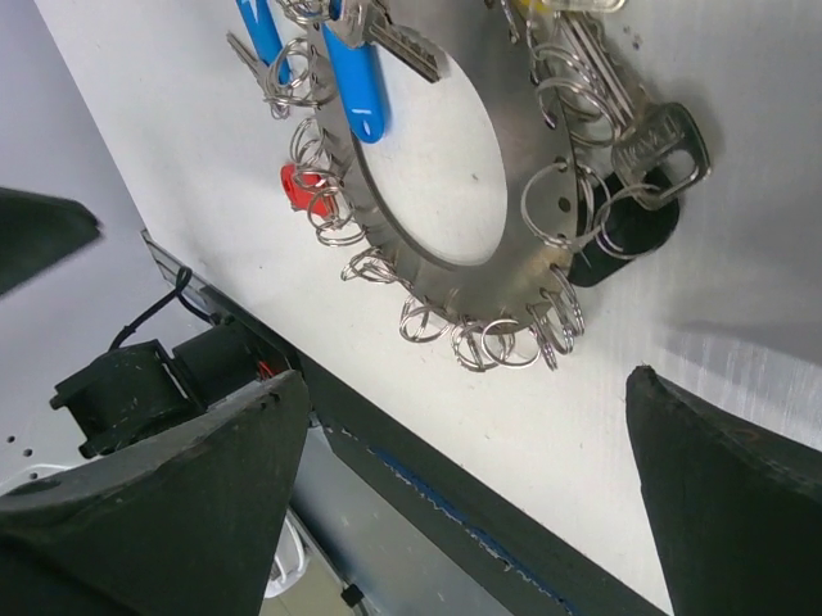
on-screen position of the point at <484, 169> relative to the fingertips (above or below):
above
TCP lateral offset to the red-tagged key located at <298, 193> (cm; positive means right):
-8.6
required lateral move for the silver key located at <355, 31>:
left
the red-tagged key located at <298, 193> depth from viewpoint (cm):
28.1
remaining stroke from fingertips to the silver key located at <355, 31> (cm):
10.8
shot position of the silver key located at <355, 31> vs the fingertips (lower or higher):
higher
